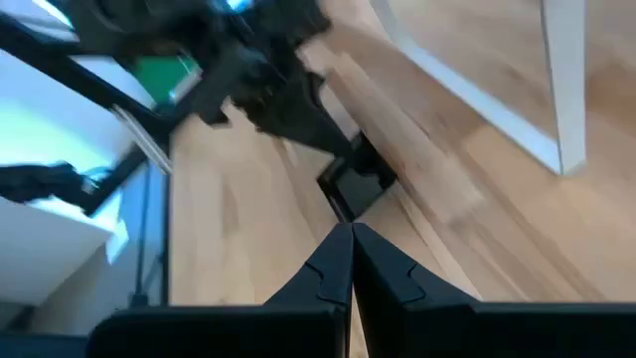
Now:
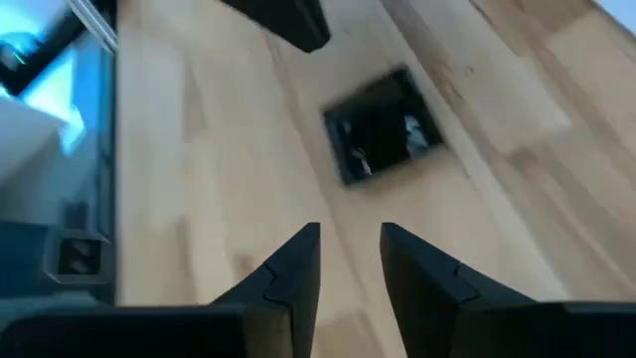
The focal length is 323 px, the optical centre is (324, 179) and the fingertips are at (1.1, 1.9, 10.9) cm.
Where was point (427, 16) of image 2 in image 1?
[388, 132]
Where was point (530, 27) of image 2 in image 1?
[450, 133]
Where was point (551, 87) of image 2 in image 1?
[468, 173]
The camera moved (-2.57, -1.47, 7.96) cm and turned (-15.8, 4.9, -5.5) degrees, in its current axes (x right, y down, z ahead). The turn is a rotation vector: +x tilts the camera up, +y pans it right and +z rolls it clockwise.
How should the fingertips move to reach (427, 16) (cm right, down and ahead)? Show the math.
Match in image 1: (388, 132)
Lens distortion: small
Without the rotation = (388, 132) rotated by (15.8, -4.9, 5.5) degrees = (372, 42)
Parallax in x = 372 - 427 = -55 px
Pixels from centre = 372 - 324 = 48 px
Depth = (focal length × move right - pixels from centre × move ahead) / parallax = (323 × (-2.57) - 48 × 7.96) / (-55) = (-830.11 - 382.08) / (-55) = -1212.19 / (-55) = 22.0 cm
Right of the camera = (x - centre x) × depth / focal length = (427 - 324) × 22.0 / 323 = 7.0 cm
Down from the camera = (y - centre y) × depth / focal length = (16 - 179) × 22.0 / 323 = -11.1 cm
From the fingertips = (right, down, depth) - fingertips = (7.0, -11.1, 22.0) - (1.1, 1.9, 10.9) = (5.9, -13.0, 11.1) cm
Between the fingers? no
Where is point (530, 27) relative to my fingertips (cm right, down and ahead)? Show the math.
Match in image 1: (450, 133)
Lens distortion: small
Without the rotation = (450, 133) rotated by (15.8, -4.9, 5.5) degrees = (436, 51)
Parallax in x = 436 - 530 = -94 px
Pixels from centre = 436 - 324 = 112 px
Depth = (focal length × move right - pixels from centre × move ahead) / parallax = (323 × (-2.57) - 112 × 7.96) / (-94) = (-830.11 - 891.52) / (-94) = -1721.63 / (-94) = 18.3 cm
Right of the camera ≈ 11.8 cm
Down from the camera ≈ -8.7 cm
From the fingertips = (right, down, depth) - fingertips = (11.8, -8.7, 18.3) - (1.1, 1.9, 10.9) = (10.7, -10.6, 7.4) cm
Between the fingers? no
